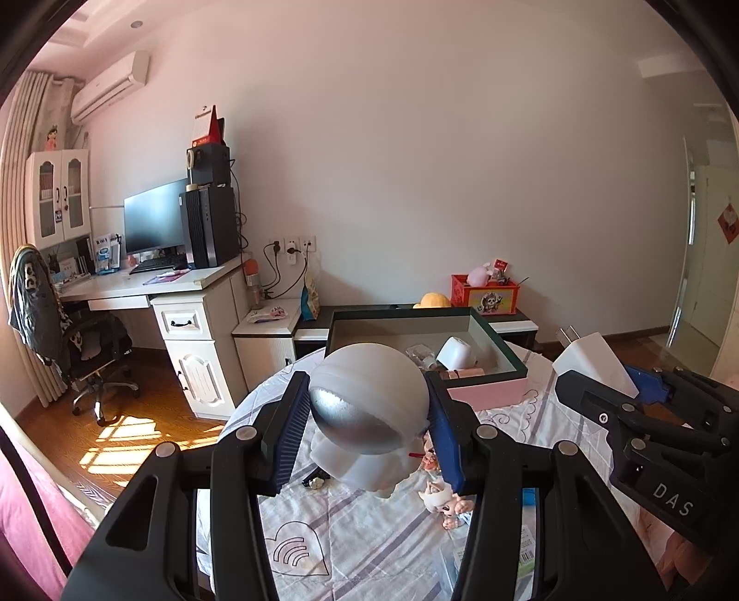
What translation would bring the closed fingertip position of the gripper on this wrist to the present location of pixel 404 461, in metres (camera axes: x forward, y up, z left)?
(-0.034, -0.025, -0.016)

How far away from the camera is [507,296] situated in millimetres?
1338

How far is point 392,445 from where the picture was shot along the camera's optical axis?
0.084m

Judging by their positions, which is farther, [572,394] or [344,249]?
[344,249]

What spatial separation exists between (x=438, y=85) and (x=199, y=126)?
1243mm

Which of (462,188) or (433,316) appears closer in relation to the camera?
(433,316)

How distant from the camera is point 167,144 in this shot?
1222mm

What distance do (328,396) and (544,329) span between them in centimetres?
199.5

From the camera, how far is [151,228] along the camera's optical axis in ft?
4.065

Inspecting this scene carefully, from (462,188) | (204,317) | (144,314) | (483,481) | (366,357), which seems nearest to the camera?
(483,481)

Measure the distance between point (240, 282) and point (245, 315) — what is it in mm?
172

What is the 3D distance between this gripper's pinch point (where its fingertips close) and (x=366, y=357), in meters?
0.037

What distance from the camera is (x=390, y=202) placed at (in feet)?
4.555

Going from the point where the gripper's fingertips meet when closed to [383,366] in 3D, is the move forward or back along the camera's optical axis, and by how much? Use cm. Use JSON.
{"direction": "back", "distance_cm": 3.7}

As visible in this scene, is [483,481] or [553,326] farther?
[553,326]

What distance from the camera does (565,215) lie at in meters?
1.386

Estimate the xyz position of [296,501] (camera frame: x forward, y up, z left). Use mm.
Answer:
(230, -196, 67)

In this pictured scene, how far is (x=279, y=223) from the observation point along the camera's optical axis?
1.418 m

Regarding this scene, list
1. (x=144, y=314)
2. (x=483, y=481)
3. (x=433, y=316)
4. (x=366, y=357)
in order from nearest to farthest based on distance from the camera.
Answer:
(x=483, y=481), (x=366, y=357), (x=433, y=316), (x=144, y=314)

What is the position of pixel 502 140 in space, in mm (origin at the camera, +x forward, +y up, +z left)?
(1260, 914, -774)

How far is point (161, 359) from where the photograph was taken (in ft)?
5.571

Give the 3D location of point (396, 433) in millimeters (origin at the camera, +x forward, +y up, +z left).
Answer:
(82, -40, -10)

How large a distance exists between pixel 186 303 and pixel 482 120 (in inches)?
67.38

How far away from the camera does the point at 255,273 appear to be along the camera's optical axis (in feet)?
4.575

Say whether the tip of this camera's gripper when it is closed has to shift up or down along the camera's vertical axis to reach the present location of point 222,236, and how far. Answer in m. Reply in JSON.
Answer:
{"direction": "up", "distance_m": 0.359}

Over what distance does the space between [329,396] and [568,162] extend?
78.03 inches

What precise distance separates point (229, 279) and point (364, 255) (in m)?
0.692
